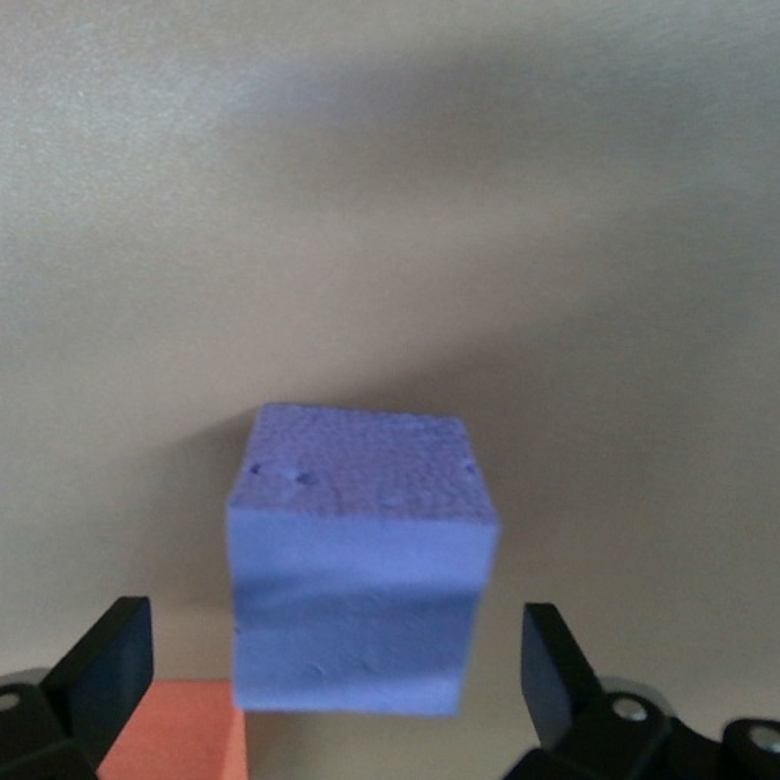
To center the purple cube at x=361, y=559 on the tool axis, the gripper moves 0.007 metres right and 0.026 metres up.
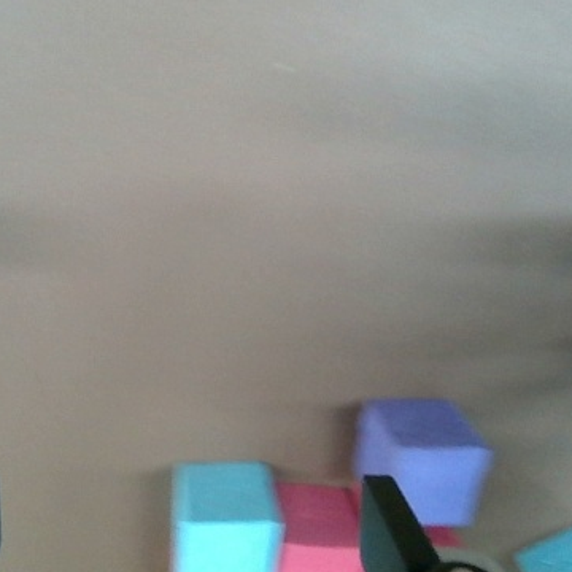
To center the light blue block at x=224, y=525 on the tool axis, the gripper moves 0.013 metres right and 0.116 metres down.
